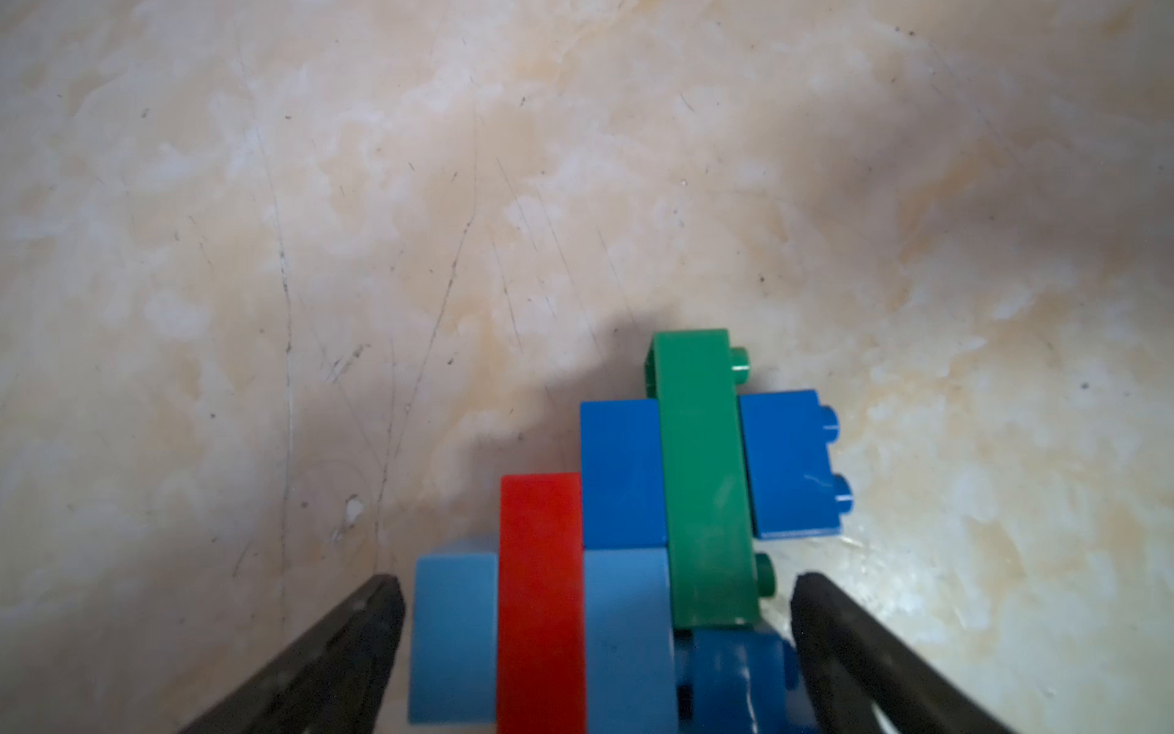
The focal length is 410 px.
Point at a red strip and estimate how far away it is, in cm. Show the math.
Position in the image: (540, 561)
Edges: (498, 603), (583, 603)
Size in the image = 583 - 498 = 85 px
Real size ≈ 1.9 cm
Distance from the camera = focal length · real size / size in the image = 410 · 1.9 / 85 = 9.2 cm
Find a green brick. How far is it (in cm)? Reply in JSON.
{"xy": [694, 370], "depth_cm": 10.3}
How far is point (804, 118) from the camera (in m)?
0.150
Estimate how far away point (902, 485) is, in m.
0.122
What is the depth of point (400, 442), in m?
0.130
